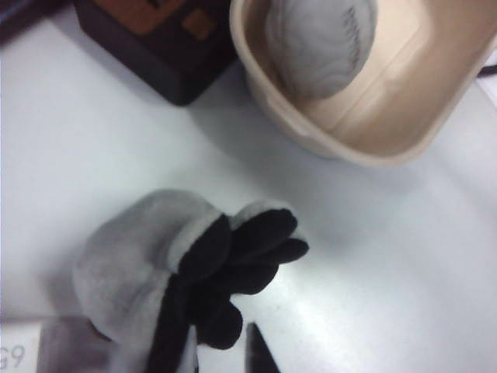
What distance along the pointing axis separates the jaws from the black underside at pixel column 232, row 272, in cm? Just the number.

3.5

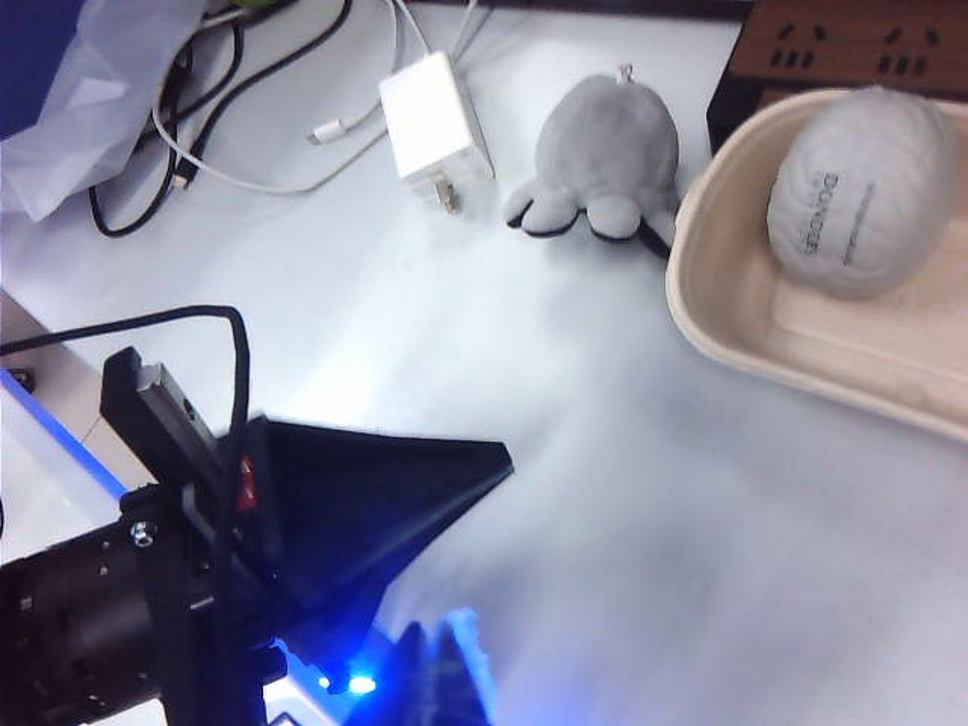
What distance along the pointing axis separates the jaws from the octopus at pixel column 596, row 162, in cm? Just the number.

21.3

